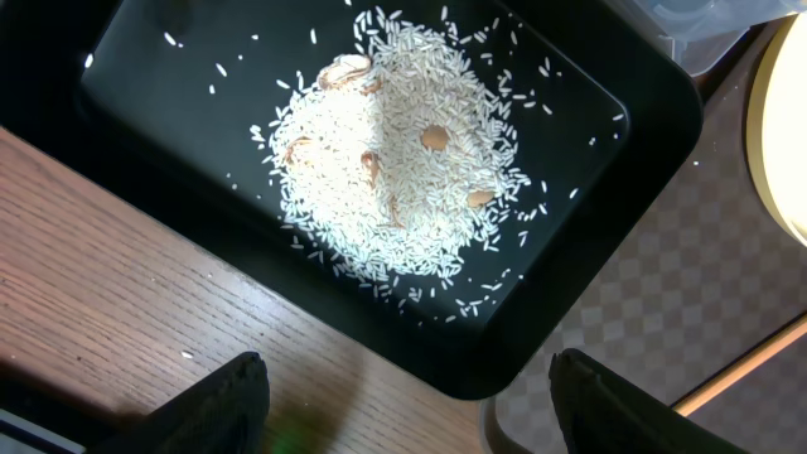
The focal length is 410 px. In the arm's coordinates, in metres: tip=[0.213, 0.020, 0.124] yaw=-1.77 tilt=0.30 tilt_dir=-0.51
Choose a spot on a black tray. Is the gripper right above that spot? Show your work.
Black tray: at (178, 126)
Spot straight below the gripper: (382, 247)
Gap right in the picture ≈ -0.104 m
Gap up in the picture ≈ 0.064 m
Picture right, in the arm's axes = (cos(yaw), sin(yaw)) = (cos(-1.77), sin(-1.77)) = (-0.198, -0.980)
Picture up, in the arm's axes = (-sin(yaw), cos(yaw)) = (0.980, -0.198)
Move = gap right × picture right + gap up × picture up = -0.104 × (-0.198, -0.980) + 0.064 × (0.980, -0.198) = (0.083, 0.089) m
Goal = tip + move = (0.213, 0.020) + (0.083, 0.089) = (0.296, 0.109) m
Length of the move = √(0.083² + 0.089²) = 0.122 m
Lined up (within 0.02 m)? 0.122 ≥ 0.02, so no
